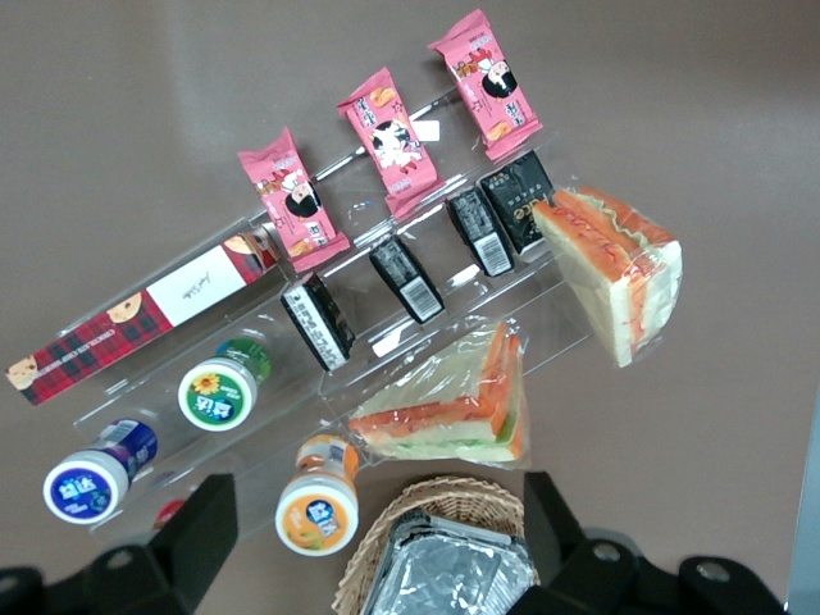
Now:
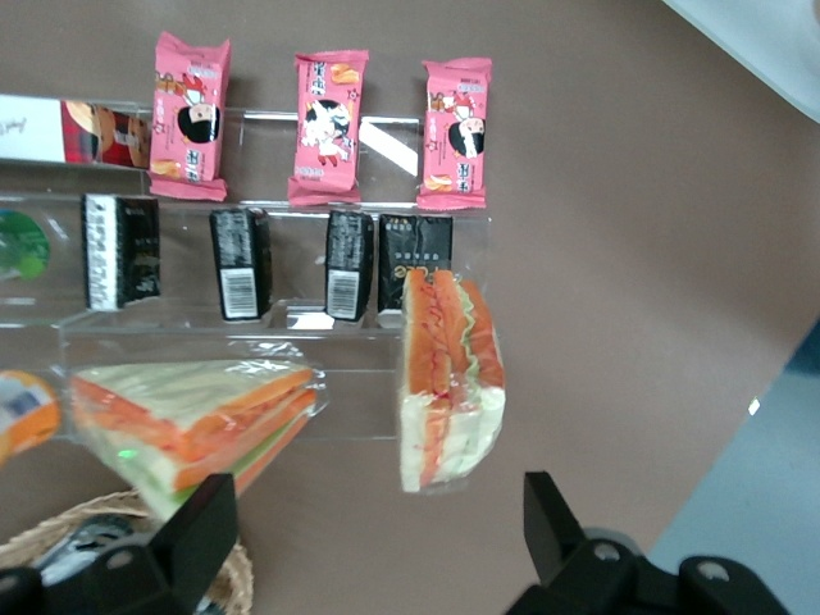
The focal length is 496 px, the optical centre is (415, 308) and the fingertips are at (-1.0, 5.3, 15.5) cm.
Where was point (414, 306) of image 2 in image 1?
[561, 228]
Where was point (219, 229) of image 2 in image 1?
[383, 263]
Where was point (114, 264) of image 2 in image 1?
[327, 331]
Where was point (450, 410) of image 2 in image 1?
[646, 278]
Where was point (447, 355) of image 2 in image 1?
[615, 244]
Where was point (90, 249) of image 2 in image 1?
[306, 330]
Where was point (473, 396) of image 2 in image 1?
[658, 258]
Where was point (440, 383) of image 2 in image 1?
[626, 264]
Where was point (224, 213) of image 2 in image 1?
[379, 249]
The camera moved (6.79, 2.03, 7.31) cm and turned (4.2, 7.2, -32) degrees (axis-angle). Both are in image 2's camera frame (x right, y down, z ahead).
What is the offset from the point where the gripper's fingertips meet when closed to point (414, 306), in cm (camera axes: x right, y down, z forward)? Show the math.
Match in image 1: (561, 228)
Lens distortion: small
Corrected for the turn = (561, 228) rotated by (-4.2, -7.2, 32) degrees = (508, 335)
Shift in x = 508 - 414 = 94 px
Pixels from centre = 508 - 415 = 93 px
Depth = (focal length * move right - pixels from centre * move ahead) / shift = (496 * 6.79 - 93 * 7.31) / 94 = (3367.84 - 679.83) / 94 = 2688.01 / 94 = 28.6 cm
Right of the camera = (x - centre x) * depth / focal length = (414 - 415) * 28.6 / 496 = -0.1 cm
Down from the camera = (y - centre y) * depth / focal length = (306 - 308) * 28.6 / 496 = -0.1 cm
Offset = (right, down, depth) - fingertips = (-0.1, -0.1, 28.6) - (-1.0, 5.3, 15.5) = (0.9, -5.4, 13.1) cm
Between the fingers? no
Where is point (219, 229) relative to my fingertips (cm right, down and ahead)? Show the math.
Match in image 1: (383, 263)
Lens distortion: small
Corrected for the turn = (383, 263) rotated by (-4.2, -7.2, 32) degrees = (342, 270)
Shift in x = 342 - 219 = 123 px
Pixels from centre = 342 - 415 = -73 px
Depth = (focal length * move right - pixels from centre * move ahead) / shift = (496 * 6.79 - (-73) * 7.31) / 123 = (3367.84 - (-533.63)) / 123 = 3901.47 / 123 = 31.7 cm
Right of the camera = (x - centre x) * depth / focal length = (219 - 415) * 31.7 / 496 = -12.5 cm
Down from the camera = (y - centre y) * depth / focal length = (229 - 308) * 31.7 / 496 = -5.0 cm
Offset = (right, down, depth) - fingertips = (-12.5, -5.0, 31.7) - (-1.0, 5.3, 15.5) = (-11.5, -10.3, 16.2) cm
Between the fingers? no
